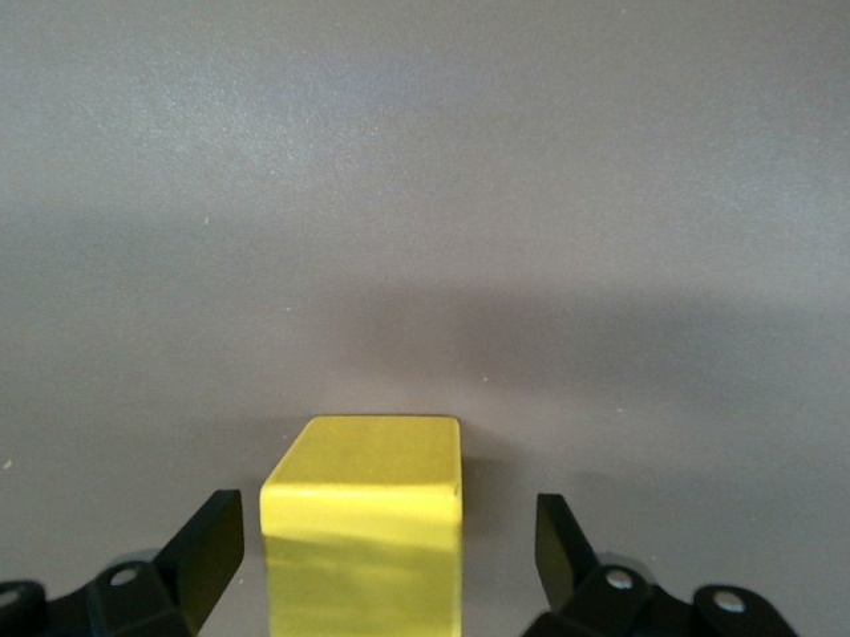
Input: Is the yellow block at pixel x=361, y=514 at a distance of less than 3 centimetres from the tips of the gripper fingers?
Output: no
